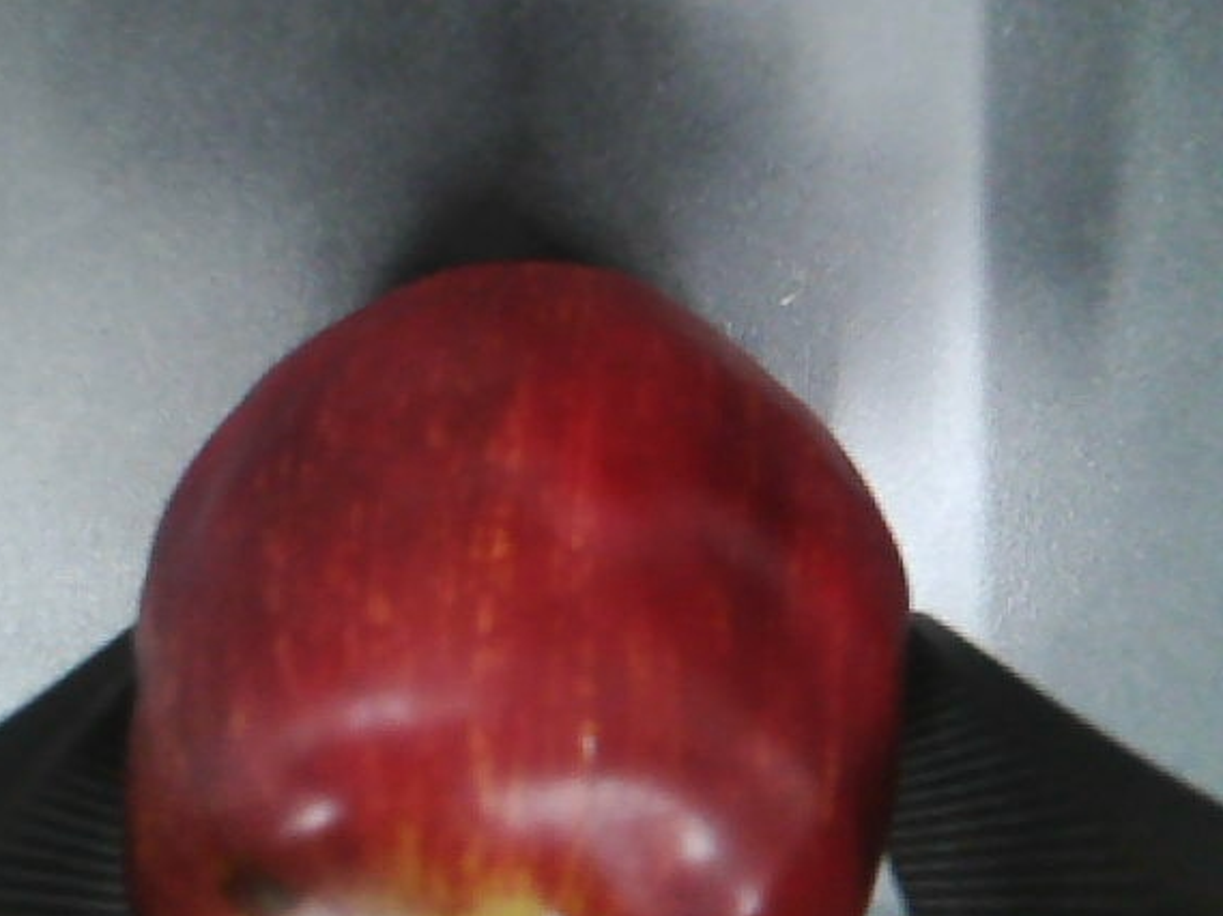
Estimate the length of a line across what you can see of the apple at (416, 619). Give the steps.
Actual size ≈ 7.1 cm
Endpoints: (140, 619), (903, 619)
Size in pixels = 903 - 140 = 763 px
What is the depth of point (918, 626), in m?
0.11
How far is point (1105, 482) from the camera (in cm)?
14.0
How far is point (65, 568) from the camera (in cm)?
15.0
